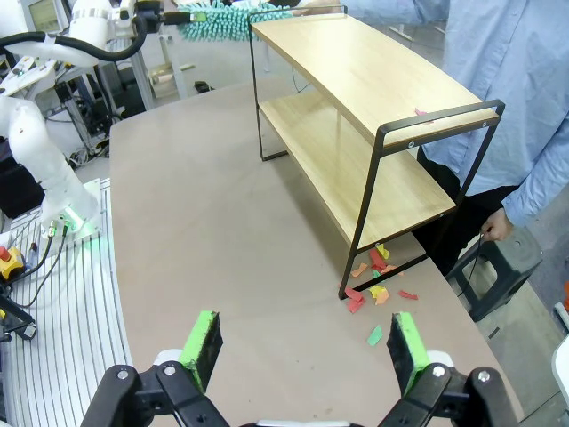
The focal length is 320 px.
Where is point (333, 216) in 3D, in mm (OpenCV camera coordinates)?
(73, -5, 468)

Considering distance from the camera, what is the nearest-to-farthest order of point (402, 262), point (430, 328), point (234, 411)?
point (234, 411), point (430, 328), point (402, 262)

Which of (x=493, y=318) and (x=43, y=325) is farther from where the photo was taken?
(x=493, y=318)

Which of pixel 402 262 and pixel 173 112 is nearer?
pixel 402 262

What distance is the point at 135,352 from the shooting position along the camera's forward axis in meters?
0.50

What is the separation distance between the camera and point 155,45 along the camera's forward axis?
9.615 ft

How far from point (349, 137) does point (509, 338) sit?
143.4cm

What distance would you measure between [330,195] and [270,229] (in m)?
0.20

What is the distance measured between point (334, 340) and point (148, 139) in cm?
75.2

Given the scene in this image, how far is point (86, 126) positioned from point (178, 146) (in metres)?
1.72

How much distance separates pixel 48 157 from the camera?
64.1 centimetres

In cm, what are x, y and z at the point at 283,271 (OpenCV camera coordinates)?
(-0.3, 9.7, 59.6)

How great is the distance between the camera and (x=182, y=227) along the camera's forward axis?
66.8cm

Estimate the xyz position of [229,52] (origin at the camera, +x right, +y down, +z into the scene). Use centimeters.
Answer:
(-55.6, -169.3, 291.3)

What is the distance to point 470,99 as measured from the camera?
0.35 metres

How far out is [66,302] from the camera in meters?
0.70

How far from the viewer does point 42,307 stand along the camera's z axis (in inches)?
26.87

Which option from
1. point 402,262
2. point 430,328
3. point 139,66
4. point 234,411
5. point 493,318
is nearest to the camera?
point 234,411

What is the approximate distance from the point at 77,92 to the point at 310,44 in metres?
2.56

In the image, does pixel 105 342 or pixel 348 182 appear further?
pixel 105 342

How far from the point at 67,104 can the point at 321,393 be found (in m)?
2.45

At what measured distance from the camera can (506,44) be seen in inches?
14.95

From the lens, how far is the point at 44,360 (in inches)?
23.54
